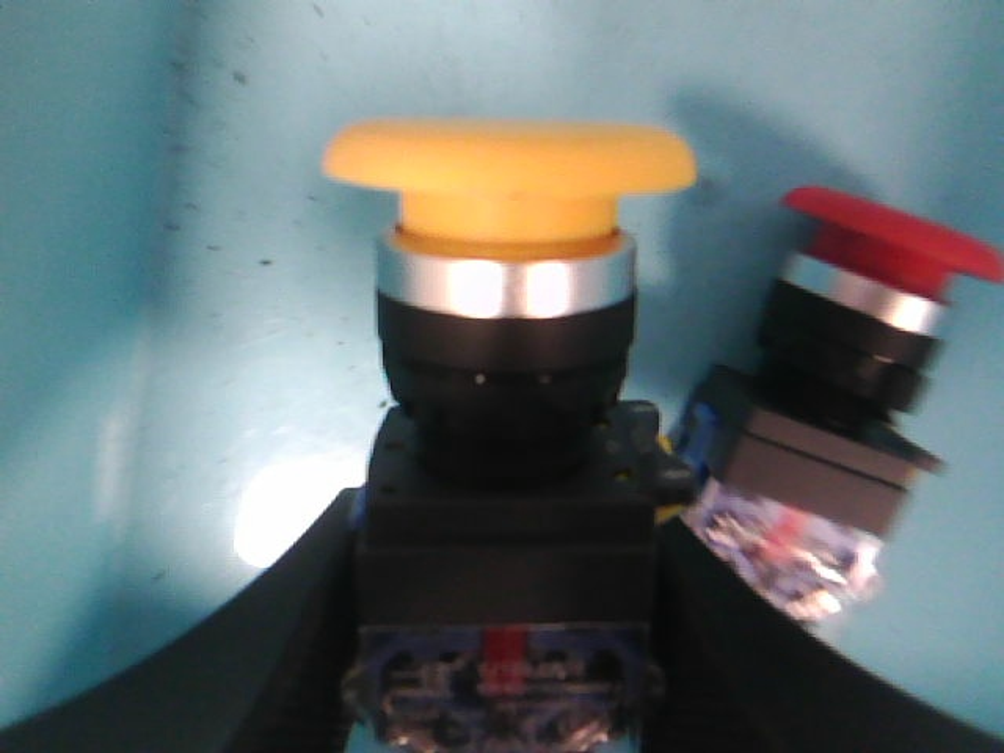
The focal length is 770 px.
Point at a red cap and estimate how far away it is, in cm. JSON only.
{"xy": [883, 243], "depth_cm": 13.0}
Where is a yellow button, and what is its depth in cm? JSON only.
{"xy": [479, 181], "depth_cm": 7.6}
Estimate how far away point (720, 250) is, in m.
0.16
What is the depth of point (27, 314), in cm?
13.0
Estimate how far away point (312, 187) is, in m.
0.16
